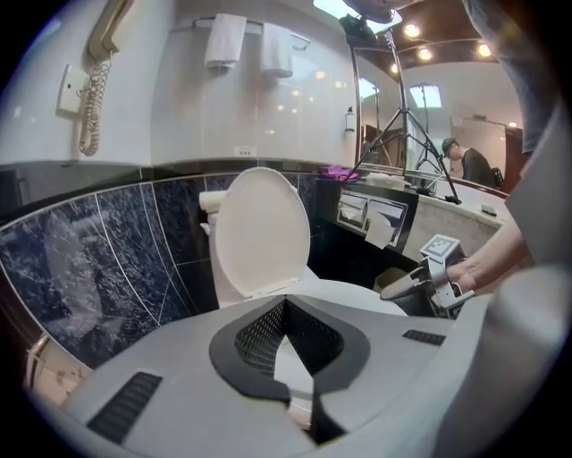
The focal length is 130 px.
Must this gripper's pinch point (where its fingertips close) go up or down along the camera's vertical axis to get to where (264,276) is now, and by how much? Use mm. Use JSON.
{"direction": "down", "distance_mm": 134}

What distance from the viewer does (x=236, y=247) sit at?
1.408 ft

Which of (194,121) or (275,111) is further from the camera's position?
(275,111)

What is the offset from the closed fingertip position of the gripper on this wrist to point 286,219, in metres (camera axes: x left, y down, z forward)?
(-0.003, -0.081, 0.390)

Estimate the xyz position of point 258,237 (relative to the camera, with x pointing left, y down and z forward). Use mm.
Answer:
(86, 37, 463)

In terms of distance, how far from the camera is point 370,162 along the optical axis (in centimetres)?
84.0

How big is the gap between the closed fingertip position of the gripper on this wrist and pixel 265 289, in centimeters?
41.6

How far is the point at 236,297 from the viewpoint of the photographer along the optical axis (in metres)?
0.462

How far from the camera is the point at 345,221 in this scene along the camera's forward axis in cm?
63.0

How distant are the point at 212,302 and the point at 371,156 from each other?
1.505m

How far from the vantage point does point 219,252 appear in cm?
39.9

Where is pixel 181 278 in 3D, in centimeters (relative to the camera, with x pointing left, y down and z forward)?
(54.1, 27.7, 59.6)

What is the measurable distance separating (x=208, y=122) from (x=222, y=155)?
5.99 inches

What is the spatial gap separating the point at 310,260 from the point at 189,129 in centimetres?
103.7

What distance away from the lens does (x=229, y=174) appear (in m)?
0.548

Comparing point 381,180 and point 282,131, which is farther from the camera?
point 381,180

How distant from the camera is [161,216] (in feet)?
1.538

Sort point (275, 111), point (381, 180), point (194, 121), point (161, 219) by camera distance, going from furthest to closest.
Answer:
1. point (381, 180)
2. point (275, 111)
3. point (161, 219)
4. point (194, 121)

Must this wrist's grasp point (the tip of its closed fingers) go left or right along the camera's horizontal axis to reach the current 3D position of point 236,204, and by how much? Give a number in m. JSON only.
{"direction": "left", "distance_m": 0.158}

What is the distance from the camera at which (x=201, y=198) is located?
0.467 m

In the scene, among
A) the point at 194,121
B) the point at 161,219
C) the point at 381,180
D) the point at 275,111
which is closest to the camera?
the point at 194,121

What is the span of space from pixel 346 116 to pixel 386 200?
642mm

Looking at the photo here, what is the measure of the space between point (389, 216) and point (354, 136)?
26.88 inches

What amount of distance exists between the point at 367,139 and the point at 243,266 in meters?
1.183

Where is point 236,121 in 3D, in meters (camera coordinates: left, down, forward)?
(0.201, -0.454, 0.475)

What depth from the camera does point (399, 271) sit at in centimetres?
66.6
